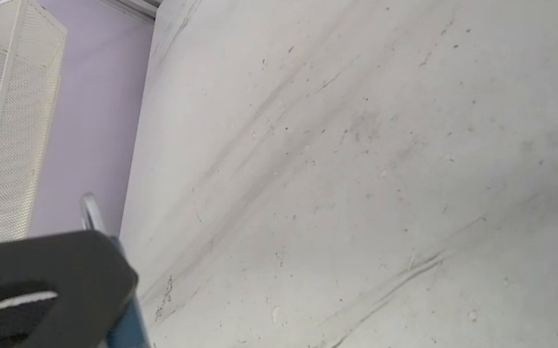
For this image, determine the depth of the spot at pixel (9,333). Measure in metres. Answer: 0.081 m
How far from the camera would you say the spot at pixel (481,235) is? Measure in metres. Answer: 0.209 m
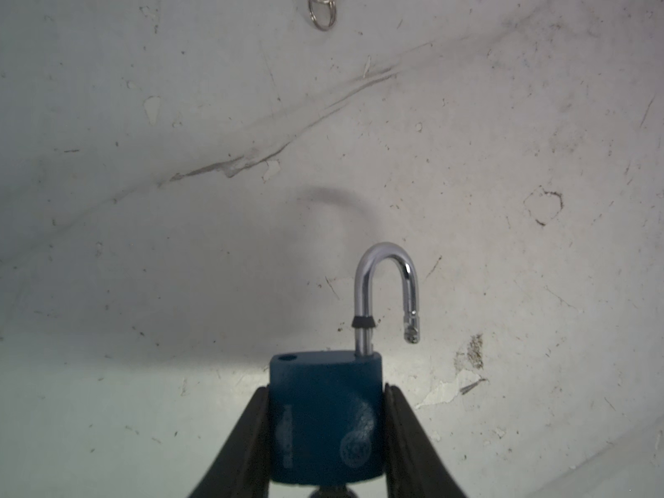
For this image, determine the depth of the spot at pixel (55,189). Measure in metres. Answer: 0.117 m
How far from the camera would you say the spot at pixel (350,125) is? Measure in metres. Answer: 0.135 m
